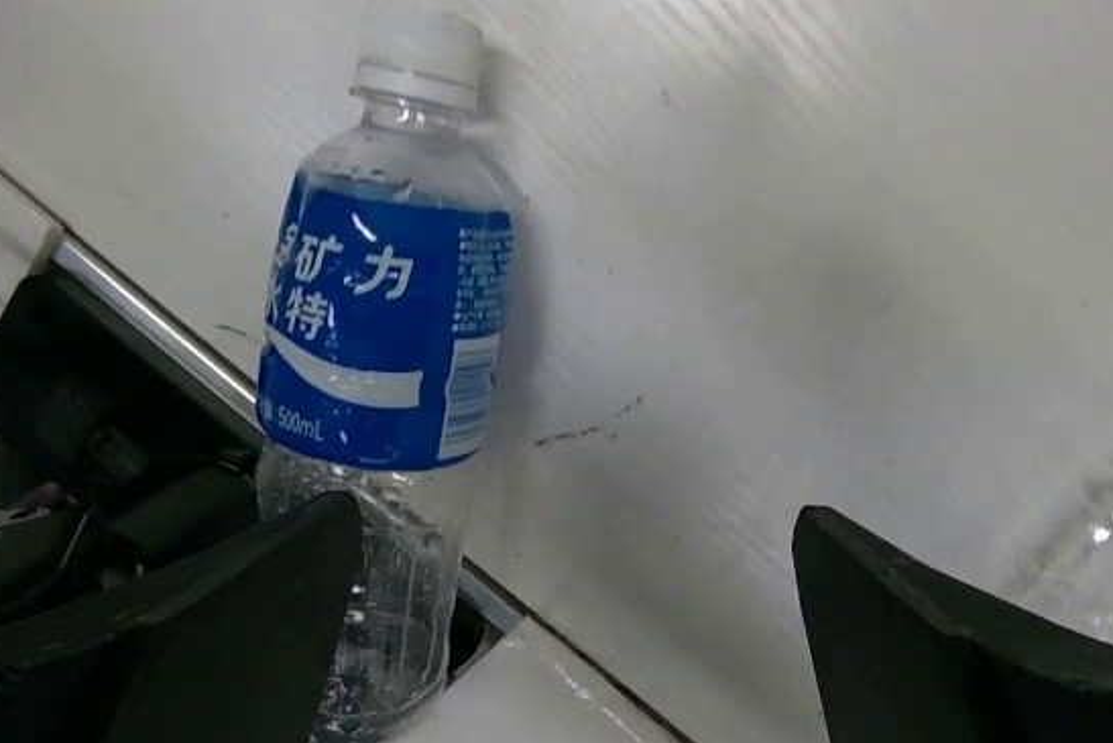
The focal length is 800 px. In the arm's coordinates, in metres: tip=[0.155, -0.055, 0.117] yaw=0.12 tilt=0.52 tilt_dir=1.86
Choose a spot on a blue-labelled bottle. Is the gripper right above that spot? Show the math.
Blue-labelled bottle: at (385, 304)
Going straight down, the gripper lands at: (622, 354)
Gap right in the picture ≈ -0.052 m
Gap up in the picture ≈ 0.027 m
Picture right, in the arm's axes = (cos(yaw), sin(yaw)) = (cos(0.12), sin(0.12)) = (0.993, 0.120)
Picture up, in the arm's axes = (-sin(yaw), cos(yaw)) = (-0.120, 0.993)
Move = gap right × picture right + gap up × picture up = -0.052 × (0.993, 0.120) + 0.027 × (-0.120, 0.993) = (-0.055, 0.021) m
Goal = tip + move = (0.155, -0.055) + (-0.055, 0.021) = (0.100, -0.034) m
Length of the move = √((-0.055)² + 0.021²) = 0.059 m
Lined up (within 0.02 m)? 0.059 ≥ 0.02, so no
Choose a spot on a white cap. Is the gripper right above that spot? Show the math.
White cap: at (422, 53)
Going straight down, the gripper lands at: (622, 354)
Gap right in the picture ≈ -0.045 m
Gap up in the picture ≈ 0.084 m
Picture right, in the arm's axes = (cos(yaw), sin(yaw)) = (cos(0.12), sin(0.12)) = (0.993, 0.120)
Picture up, in the arm's axes = (-sin(yaw), cos(yaw)) = (-0.120, 0.993)
Move = gap right × picture right + gap up × picture up = -0.045 × (0.993, 0.120) + 0.084 × (-0.120, 0.993) = (-0.055, 0.078) m
Goal = tip + move = (0.155, -0.055) + (-0.055, 0.078) = (0.100, 0.023) m
Length of the move = √((-0.055)² + 0.078²) = 0.095 m
Lined up (within 0.02 m)? 0.095 ≥ 0.02, so no
